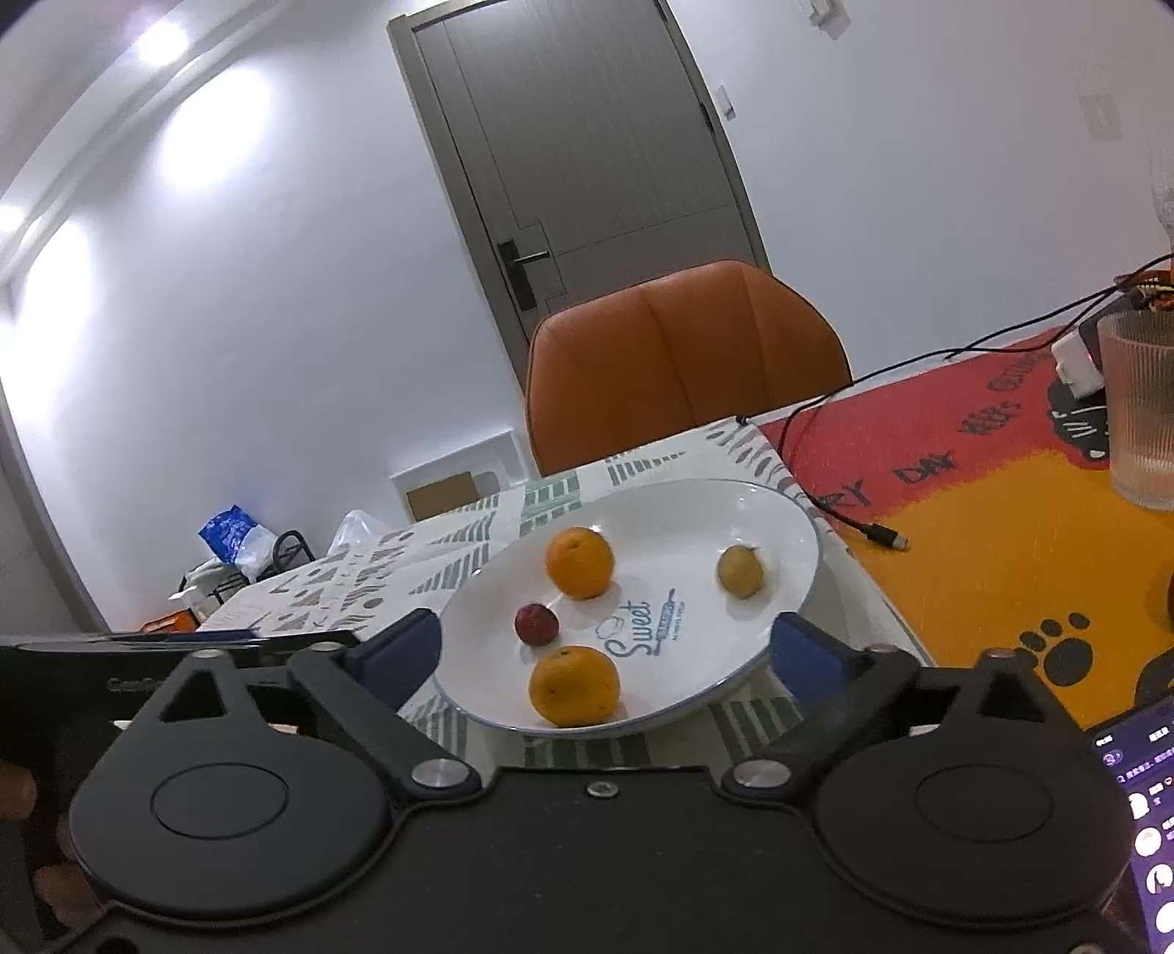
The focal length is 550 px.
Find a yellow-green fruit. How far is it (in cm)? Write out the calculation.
Pixel: (739, 571)
Opposite edges: (728, 549), (752, 596)
Apparent size = √((752 − 728)² + (596 − 549)²) = 53 px
Real size ≈ 2.7 cm
Distance from the camera = focal length × real size ÷ apparent size = 550 × 2.7 ÷ 53 = 28.0 cm
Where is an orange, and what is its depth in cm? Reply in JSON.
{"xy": [577, 680], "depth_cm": 21.8}
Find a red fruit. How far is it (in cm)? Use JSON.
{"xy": [536, 624], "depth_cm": 29.2}
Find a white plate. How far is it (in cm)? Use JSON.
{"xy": [679, 637], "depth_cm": 26.6}
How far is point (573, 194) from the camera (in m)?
1.536
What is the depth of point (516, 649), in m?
0.298
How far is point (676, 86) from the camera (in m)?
1.416
